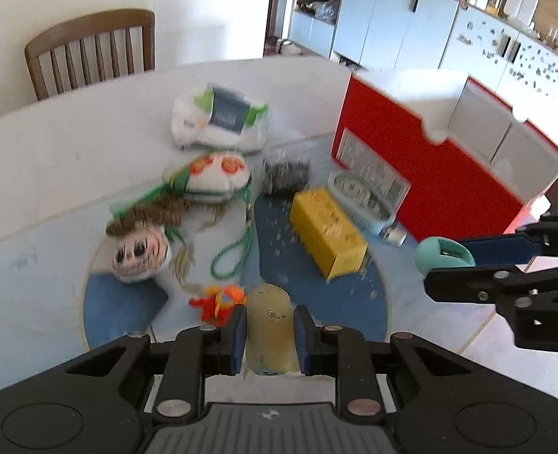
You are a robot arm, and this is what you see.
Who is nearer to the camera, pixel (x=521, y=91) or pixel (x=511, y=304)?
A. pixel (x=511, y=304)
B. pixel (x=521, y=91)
A
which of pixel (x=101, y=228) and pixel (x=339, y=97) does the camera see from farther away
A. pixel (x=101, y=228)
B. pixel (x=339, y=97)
B
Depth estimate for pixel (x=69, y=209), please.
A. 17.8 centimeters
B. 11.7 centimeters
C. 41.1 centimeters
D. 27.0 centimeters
D
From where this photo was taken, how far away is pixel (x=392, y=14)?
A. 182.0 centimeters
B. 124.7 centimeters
A
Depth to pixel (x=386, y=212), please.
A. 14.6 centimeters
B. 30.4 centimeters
B
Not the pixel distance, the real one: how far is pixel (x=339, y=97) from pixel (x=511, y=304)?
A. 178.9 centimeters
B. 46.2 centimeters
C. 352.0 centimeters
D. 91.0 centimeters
B
